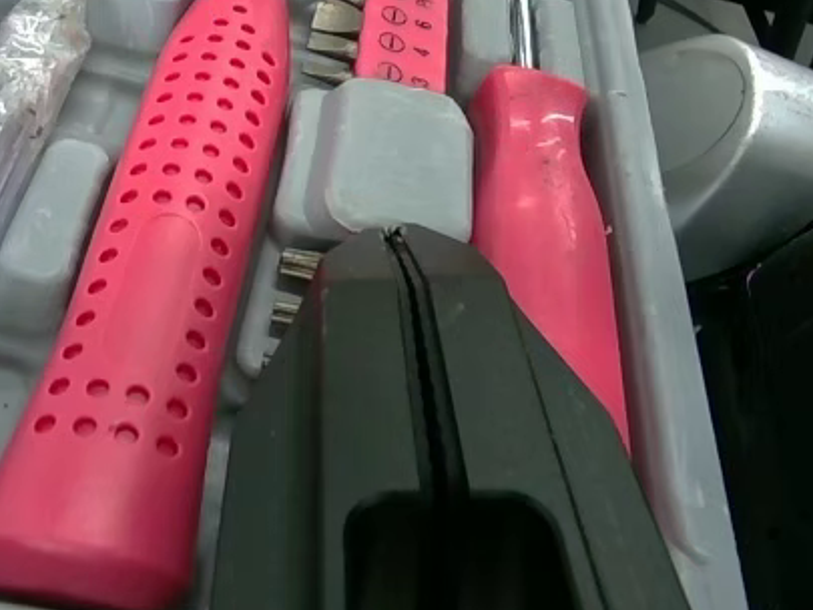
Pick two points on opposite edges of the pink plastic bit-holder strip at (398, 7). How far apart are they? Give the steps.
Physical size ≈ 1.5 cm
Endpoints: (364, 3), (448, 15)
Size in the image = √((448 - 364)² + (15 - 3)²) = 85 px
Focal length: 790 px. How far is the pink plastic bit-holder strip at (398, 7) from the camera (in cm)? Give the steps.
Distance = focal length × physical size / size in the image = 790 × 1.5 / 85 = 13.9 cm
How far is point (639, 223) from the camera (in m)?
0.12
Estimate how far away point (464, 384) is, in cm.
6.4
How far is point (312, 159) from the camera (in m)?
0.11
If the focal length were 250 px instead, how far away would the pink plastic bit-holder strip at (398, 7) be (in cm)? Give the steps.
Distance = focal length × physical size / size in the image = 250 × 1.5 / 85 = 4.4 cm
